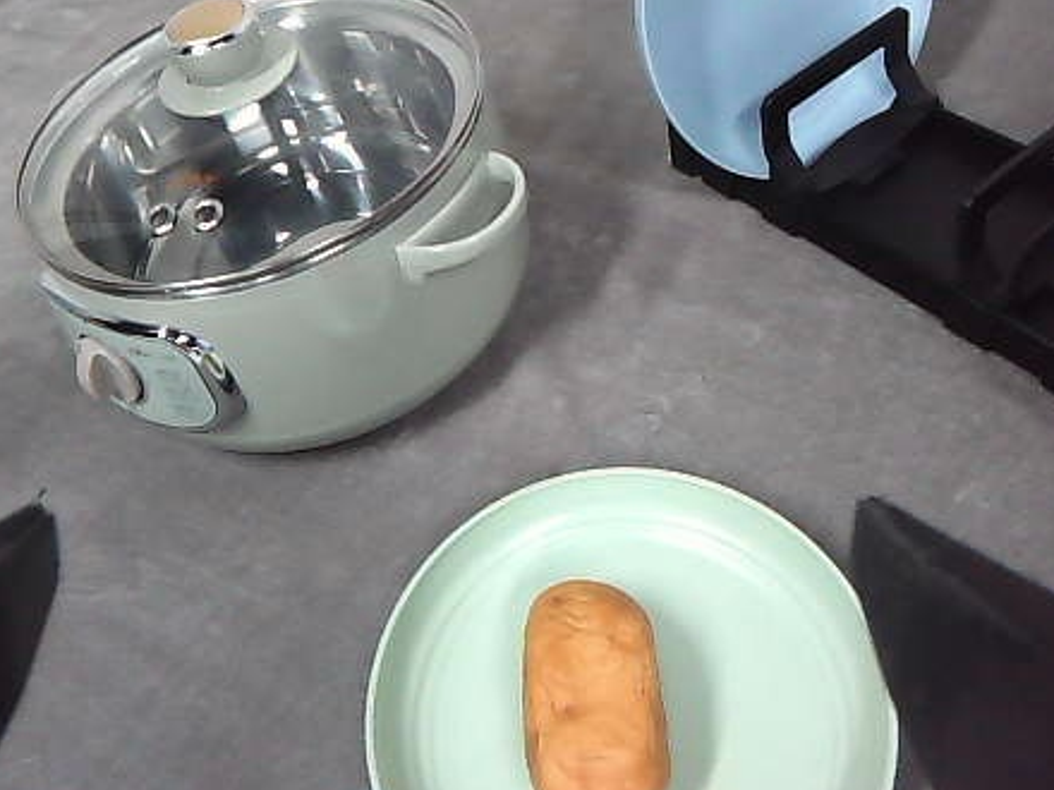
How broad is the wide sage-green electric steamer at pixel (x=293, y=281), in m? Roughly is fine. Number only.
0.22
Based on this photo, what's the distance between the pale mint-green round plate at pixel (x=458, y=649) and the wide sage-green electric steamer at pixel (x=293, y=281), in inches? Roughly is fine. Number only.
7
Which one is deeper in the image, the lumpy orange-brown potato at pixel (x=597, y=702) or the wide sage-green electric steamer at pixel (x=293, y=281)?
wide sage-green electric steamer
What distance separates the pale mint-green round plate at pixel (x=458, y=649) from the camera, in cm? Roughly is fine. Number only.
46
